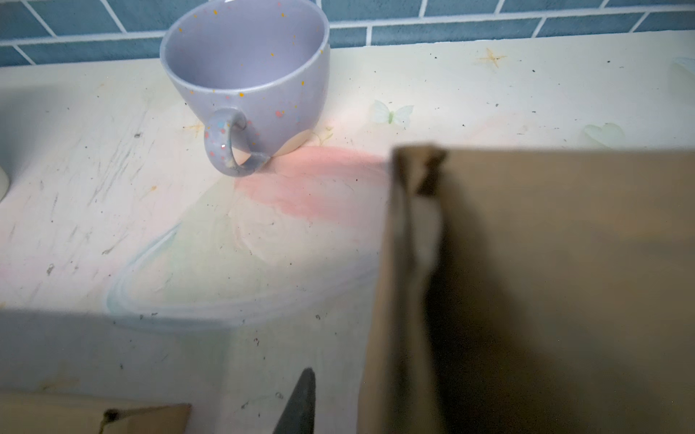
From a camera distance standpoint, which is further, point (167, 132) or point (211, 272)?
point (167, 132)

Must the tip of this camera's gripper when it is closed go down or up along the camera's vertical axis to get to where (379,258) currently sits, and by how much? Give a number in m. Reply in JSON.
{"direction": "up", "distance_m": 0.036}

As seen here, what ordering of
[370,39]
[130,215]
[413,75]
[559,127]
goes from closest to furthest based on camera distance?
[130,215]
[559,127]
[413,75]
[370,39]

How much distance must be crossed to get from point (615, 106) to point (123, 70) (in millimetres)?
538

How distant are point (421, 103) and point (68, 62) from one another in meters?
0.482

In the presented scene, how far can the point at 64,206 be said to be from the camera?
0.214m

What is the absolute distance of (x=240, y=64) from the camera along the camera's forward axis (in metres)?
0.223

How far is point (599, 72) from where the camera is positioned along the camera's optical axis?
26.2cm

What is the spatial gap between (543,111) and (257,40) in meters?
0.280

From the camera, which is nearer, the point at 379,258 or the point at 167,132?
the point at 379,258

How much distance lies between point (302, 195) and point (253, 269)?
6.9 cm

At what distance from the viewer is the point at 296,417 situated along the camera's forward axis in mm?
69

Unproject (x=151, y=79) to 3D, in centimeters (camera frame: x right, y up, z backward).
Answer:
(-21.8, 17.4, -28.6)

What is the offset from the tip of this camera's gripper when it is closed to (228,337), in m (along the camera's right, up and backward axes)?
(-0.072, -0.012, -0.069)

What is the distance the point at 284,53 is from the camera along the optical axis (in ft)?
0.731

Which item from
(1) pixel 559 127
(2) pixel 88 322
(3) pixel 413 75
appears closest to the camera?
(2) pixel 88 322

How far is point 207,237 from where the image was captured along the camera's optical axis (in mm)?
195

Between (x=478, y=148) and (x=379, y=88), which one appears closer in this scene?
(x=478, y=148)

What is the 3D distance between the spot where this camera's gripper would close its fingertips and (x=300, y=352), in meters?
0.070

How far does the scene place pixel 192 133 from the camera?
0.245 metres

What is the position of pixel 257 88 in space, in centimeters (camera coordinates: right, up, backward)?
(-4.9, 8.4, -14.7)

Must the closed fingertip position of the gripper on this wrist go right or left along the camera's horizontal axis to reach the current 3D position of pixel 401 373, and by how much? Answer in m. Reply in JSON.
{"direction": "right", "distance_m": 0.039}

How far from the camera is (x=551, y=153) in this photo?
0.714ft

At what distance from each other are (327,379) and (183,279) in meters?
0.125

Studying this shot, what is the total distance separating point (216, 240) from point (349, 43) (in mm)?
302

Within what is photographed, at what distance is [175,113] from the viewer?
25.9 centimetres

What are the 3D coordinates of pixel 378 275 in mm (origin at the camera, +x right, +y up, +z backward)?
(29, -26, -176)
